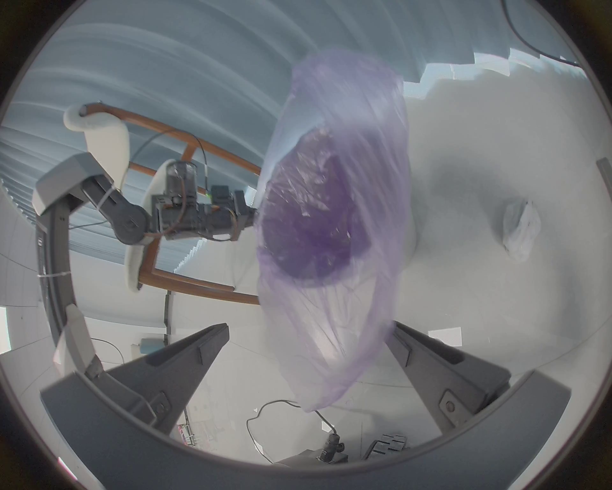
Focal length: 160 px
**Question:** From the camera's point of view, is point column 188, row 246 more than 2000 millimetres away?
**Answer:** No

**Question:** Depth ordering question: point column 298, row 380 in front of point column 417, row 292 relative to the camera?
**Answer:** No

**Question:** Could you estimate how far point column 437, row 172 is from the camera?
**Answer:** 288 millimetres

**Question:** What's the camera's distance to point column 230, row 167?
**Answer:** 649 millimetres

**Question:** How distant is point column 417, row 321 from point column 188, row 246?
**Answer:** 1931 millimetres

